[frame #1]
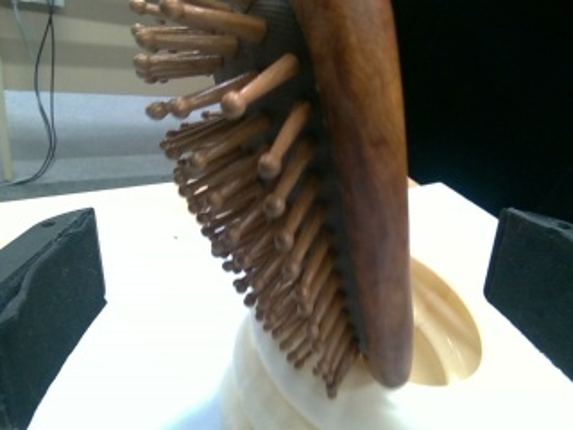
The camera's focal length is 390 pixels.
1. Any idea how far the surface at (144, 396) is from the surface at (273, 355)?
Best guess: 10 cm.
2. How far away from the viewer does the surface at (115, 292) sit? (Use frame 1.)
Looks like 24 cm.
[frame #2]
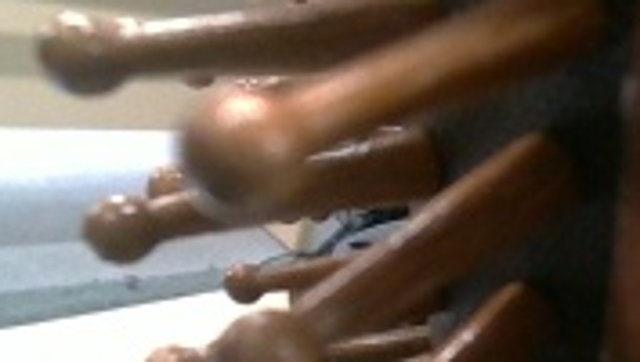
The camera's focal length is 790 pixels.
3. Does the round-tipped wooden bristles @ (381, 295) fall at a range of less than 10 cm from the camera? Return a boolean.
True
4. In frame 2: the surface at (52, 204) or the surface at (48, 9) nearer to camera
It's the surface at (48, 9).
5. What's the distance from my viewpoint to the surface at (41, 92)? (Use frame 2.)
Maybe 153 cm.
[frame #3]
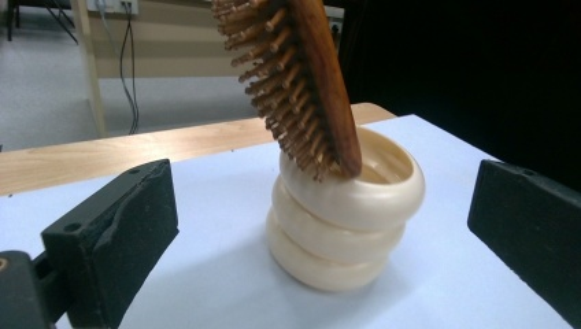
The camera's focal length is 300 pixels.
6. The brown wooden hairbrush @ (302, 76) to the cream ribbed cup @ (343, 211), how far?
approx 9 cm
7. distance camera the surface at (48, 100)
Approximately 169 cm.
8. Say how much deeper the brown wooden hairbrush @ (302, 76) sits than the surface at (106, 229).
That's about 6 cm.
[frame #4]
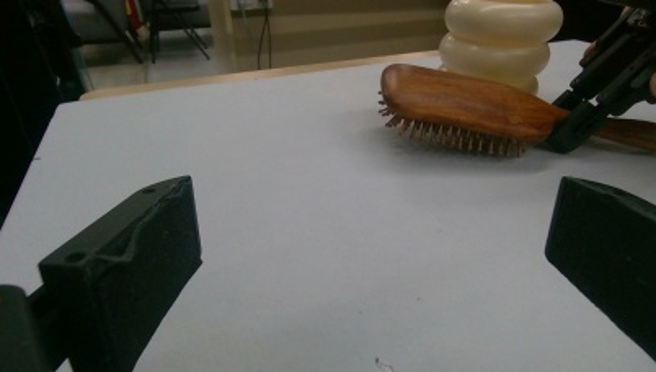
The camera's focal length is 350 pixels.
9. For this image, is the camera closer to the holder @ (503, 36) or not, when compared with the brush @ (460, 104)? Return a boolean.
False
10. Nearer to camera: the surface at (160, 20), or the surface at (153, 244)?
The nearer one is the surface at (153, 244).
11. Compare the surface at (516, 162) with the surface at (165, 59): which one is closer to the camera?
I'd say the surface at (516, 162).
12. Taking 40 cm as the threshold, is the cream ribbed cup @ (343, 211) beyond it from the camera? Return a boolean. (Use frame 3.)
False
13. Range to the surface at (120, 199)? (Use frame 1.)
34 cm, roughly.
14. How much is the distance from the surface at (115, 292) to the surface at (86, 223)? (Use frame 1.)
roughly 18 cm
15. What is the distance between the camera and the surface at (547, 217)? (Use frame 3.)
I'd estimate 7 cm.
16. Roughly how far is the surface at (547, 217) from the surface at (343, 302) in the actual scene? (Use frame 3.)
About 17 cm, straight-line.
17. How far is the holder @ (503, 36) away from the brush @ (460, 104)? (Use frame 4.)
I'd say 10 cm.
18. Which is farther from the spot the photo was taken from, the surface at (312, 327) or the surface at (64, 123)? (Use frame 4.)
The surface at (64, 123), I'd say.
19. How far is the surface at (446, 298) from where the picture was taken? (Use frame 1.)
Depth: 18 cm.
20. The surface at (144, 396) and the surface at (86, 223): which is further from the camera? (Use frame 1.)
The farther one is the surface at (144, 396).
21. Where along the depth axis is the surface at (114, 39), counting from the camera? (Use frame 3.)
Approximately 119 cm.
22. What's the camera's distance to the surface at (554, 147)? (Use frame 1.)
It's about 98 cm away.
